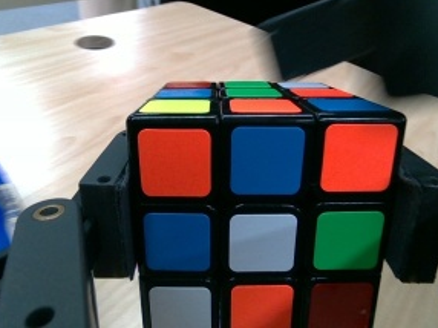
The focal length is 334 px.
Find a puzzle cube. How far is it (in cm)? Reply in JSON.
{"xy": [265, 190], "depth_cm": 7.6}
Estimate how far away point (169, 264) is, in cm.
8.0
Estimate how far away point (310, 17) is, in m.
0.115
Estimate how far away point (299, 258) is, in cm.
7.9
